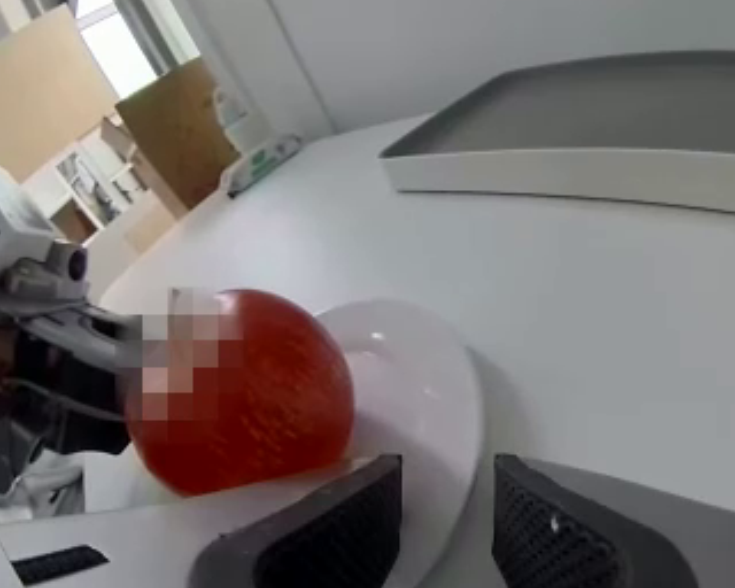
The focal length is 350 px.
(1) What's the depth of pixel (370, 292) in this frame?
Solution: approximately 22.1 centimetres
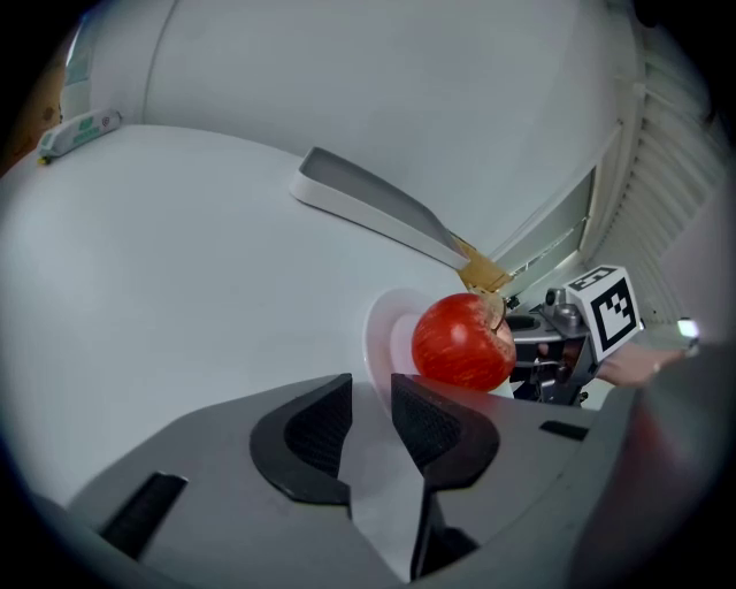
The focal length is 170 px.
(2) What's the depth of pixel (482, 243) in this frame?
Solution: approximately 105.2 centimetres
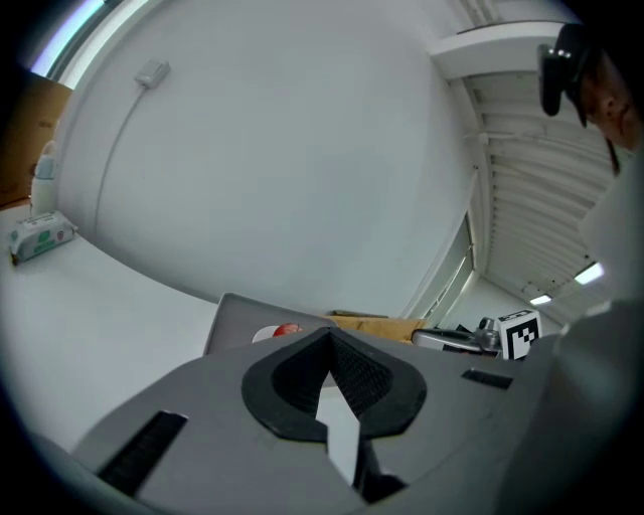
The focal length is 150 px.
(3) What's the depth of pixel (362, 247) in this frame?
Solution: approximately 69.8 centimetres
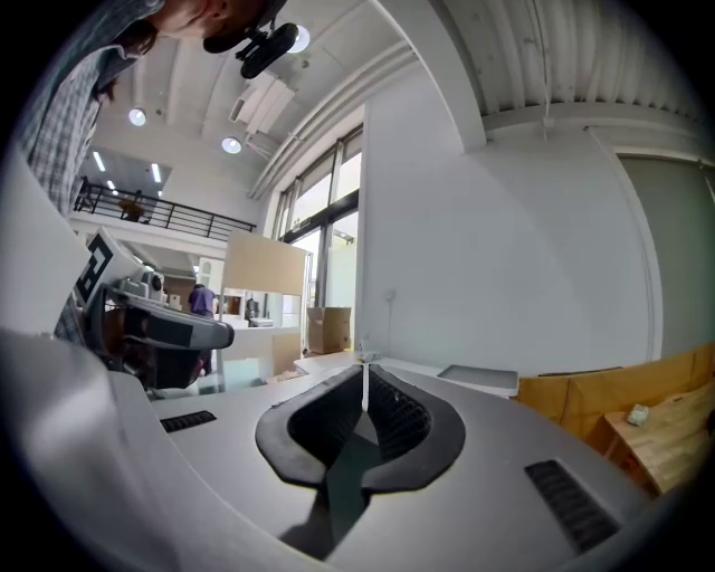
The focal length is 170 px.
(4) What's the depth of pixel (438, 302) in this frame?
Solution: approximately 113.0 centimetres
